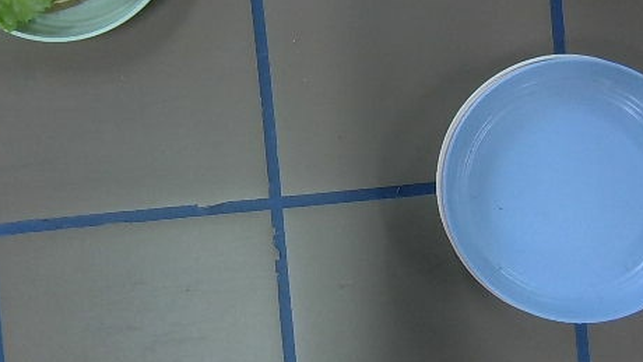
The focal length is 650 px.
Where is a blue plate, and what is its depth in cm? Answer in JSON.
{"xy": [576, 183], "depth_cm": 53.1}
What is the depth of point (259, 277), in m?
0.540
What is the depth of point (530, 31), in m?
0.533
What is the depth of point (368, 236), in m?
0.538
